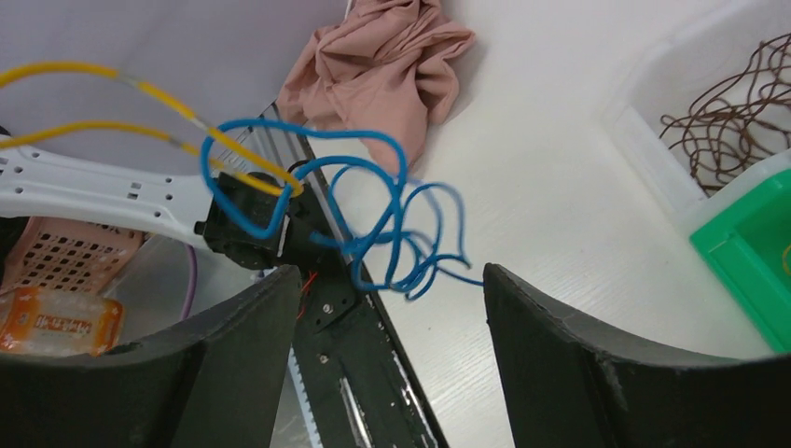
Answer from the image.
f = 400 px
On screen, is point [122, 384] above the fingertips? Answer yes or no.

No.

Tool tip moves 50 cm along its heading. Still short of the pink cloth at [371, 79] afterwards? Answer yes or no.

No.

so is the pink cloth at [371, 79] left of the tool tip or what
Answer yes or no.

Yes.

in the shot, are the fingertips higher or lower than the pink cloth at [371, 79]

Lower.

